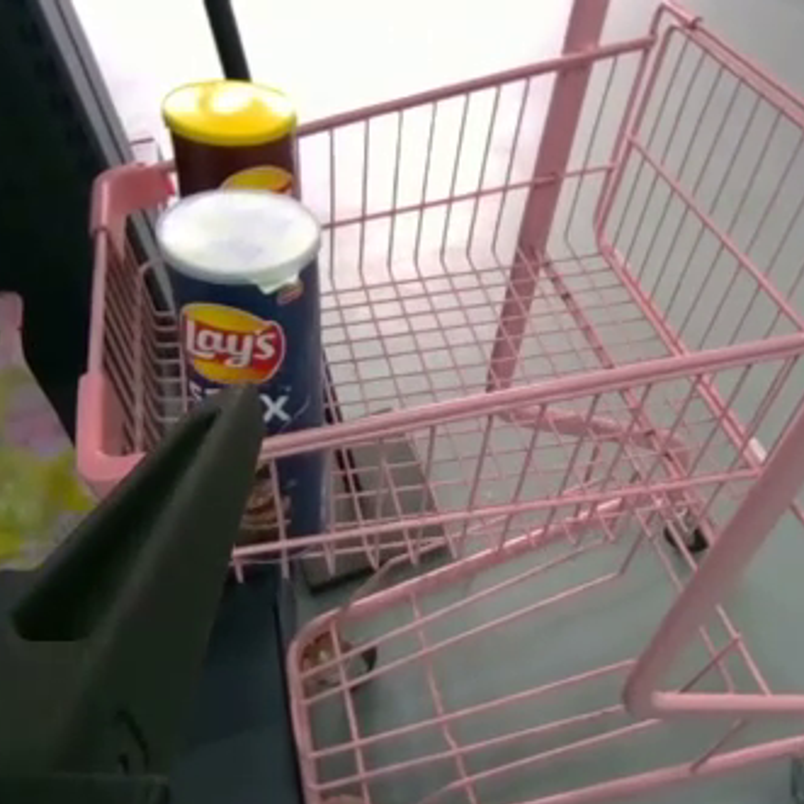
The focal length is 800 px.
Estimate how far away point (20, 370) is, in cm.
49.9
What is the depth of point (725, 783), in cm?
101.9
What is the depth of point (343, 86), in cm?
216.8
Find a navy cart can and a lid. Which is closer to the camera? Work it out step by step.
Navy cart can: at (239, 234), depth: about 34.2 cm
Lid: at (222, 112), depth: about 42.2 cm
Compare the depths: 34.2 < 42.2
Answer: navy cart can
